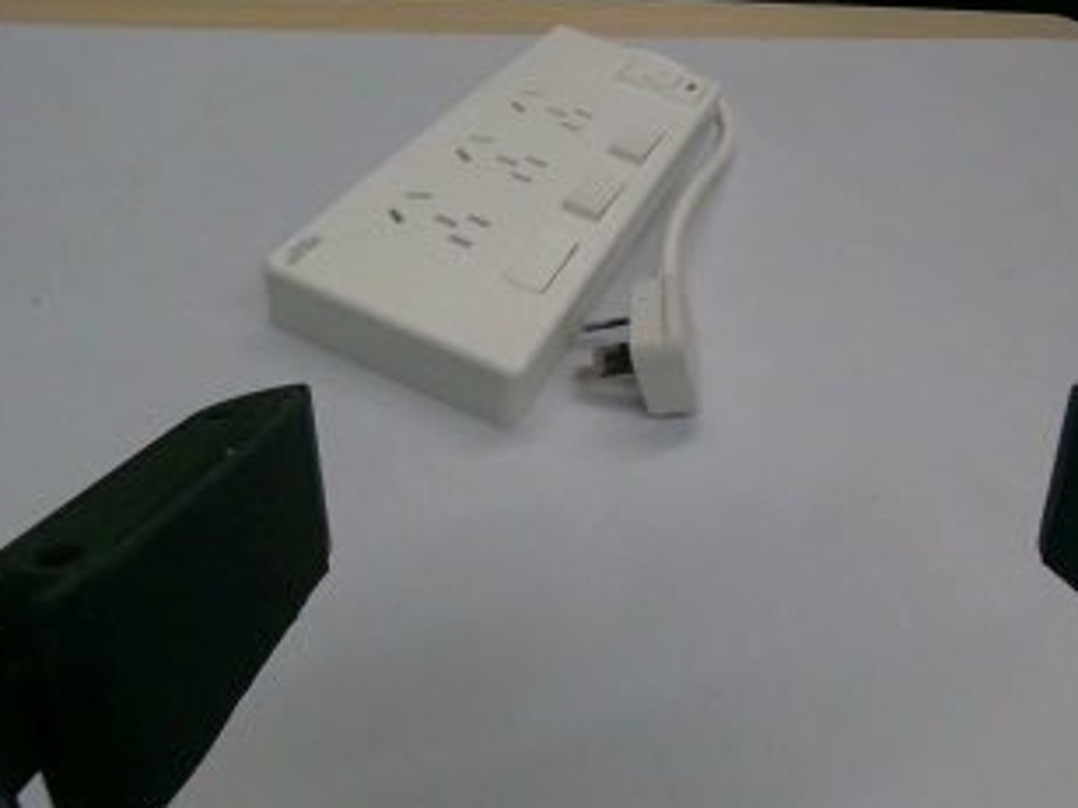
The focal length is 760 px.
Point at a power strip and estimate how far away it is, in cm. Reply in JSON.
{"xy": [446, 274], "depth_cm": 23.4}
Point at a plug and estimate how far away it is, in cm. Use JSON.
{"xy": [652, 362], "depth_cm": 22.5}
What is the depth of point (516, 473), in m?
0.222
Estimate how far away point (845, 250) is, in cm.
32.8
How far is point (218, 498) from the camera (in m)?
0.071
